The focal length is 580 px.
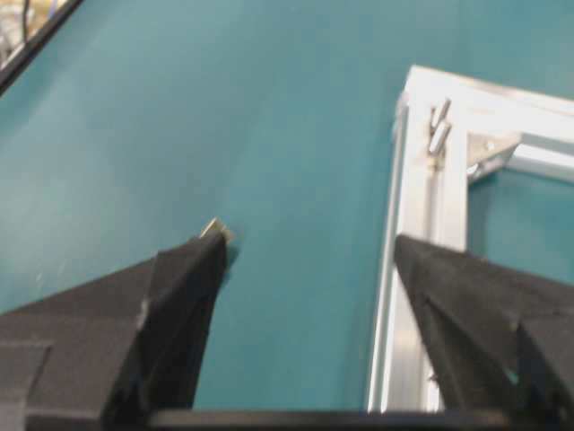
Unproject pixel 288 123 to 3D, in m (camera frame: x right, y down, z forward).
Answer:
(0.003, -0.053, 0.307)

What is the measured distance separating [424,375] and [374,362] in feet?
0.072

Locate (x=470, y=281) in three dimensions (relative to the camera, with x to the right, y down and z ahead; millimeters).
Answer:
(33, 10, 103)

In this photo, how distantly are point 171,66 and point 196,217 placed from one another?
0.341 feet

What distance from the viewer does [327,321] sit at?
0.242m

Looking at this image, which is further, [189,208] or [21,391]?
[189,208]

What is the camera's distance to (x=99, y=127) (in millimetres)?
292

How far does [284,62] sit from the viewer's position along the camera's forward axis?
1.095 feet

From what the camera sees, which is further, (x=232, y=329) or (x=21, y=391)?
(x=232, y=329)

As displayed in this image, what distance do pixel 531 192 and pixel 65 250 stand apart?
22.4 centimetres

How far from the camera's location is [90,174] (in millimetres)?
275

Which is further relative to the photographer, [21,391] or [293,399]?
[293,399]

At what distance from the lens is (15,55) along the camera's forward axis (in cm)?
31.0

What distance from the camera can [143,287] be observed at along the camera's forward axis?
0.095 metres

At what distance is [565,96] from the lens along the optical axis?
1.105ft

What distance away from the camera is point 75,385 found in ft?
0.220

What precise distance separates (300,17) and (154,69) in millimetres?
99

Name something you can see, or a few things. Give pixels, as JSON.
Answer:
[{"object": "plug", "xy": [216, 229]}]
